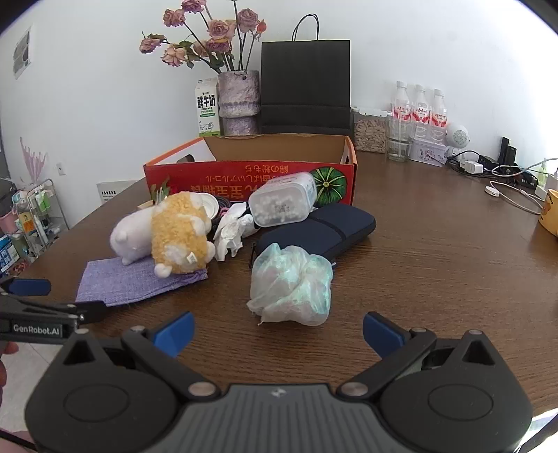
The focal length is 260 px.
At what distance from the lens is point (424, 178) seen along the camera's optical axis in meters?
0.502

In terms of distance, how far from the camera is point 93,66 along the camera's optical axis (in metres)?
0.736

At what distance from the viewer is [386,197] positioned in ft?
1.337

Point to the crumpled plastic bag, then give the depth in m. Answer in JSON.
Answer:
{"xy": [291, 286], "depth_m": 0.173}

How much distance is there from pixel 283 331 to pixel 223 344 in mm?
48

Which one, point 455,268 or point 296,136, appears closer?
point 455,268

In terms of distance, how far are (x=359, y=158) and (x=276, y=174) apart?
370 millimetres

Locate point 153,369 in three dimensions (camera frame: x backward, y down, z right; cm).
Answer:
(-6.2, 3.3, -3.6)

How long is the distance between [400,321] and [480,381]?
161 mm

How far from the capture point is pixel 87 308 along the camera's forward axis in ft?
0.542

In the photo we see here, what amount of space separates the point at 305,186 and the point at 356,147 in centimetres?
50.5

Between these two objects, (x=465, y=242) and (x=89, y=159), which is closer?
(x=465, y=242)

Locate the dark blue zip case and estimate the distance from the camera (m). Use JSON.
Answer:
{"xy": [321, 230], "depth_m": 0.263}

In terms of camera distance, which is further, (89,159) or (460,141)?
(89,159)

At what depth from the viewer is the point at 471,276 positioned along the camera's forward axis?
0.237 m

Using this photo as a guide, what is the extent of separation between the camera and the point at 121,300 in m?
0.216

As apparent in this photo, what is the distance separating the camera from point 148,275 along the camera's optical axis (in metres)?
0.249

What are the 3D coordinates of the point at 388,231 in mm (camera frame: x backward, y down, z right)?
(-316, -26, 141)

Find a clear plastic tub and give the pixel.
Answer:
(283, 200)

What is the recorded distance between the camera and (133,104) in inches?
33.11
